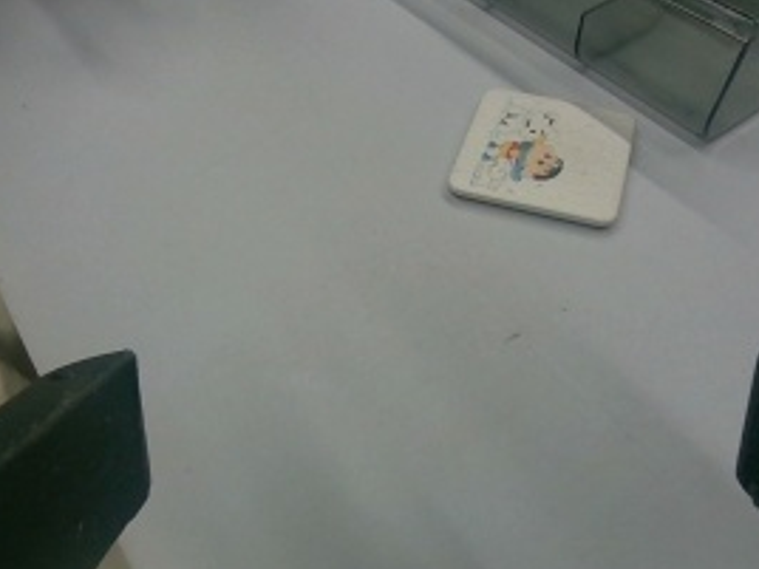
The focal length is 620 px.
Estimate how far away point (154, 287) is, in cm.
20.0
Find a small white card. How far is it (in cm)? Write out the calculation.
Location: (545, 157)
Edge pixels: (468, 139), (625, 174)
Size in the image = √((625 - 468)² + (174 - 139)²) = 161 px
Real size ≈ 5.6 cm
Depth = focal length · real size / size in the image = 620 · 5.6 / 161 = 21.6 cm
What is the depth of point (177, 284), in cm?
20.0
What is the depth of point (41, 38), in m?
0.280
